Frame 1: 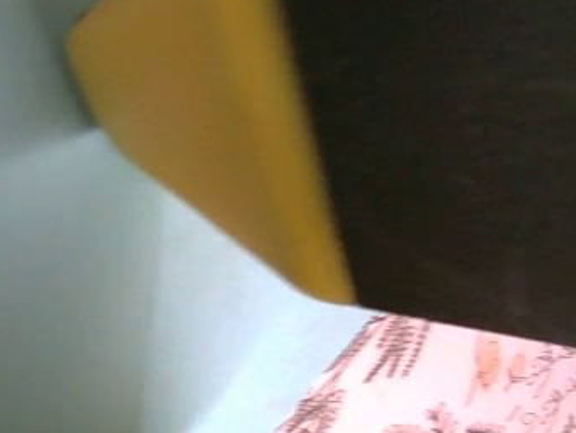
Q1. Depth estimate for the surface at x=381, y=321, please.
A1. 5.4 inches

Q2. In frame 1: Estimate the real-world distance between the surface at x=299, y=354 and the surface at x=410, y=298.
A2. 2.4 inches

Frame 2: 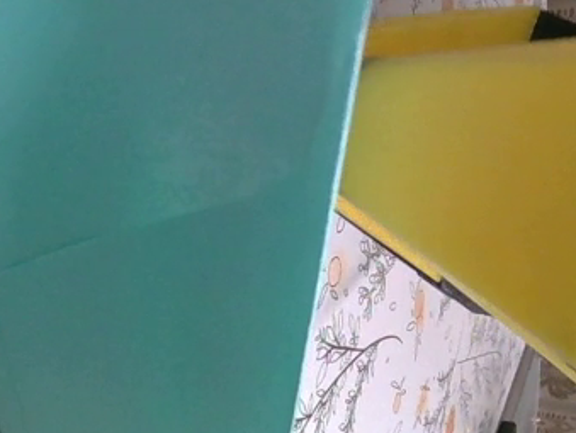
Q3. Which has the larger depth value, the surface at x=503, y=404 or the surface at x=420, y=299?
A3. The surface at x=503, y=404

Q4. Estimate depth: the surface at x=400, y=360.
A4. 10.1 inches

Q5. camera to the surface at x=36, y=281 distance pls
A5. 3.4 inches

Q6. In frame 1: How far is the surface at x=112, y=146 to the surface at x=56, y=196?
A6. 0.4 inches

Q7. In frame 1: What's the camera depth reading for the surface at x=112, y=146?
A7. 3.4 inches

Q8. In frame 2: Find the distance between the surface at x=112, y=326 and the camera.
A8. 3.6 inches

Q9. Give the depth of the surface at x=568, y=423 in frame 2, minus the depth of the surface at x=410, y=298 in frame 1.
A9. 26.2 inches

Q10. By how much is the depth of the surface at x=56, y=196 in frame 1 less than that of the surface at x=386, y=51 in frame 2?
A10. 1.6 inches

